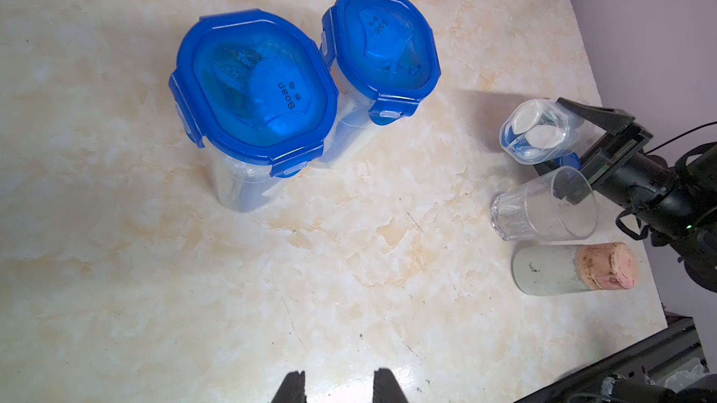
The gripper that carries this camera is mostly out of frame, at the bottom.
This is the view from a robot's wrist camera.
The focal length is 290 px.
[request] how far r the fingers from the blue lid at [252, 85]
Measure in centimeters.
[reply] My estimate: 13.9cm.
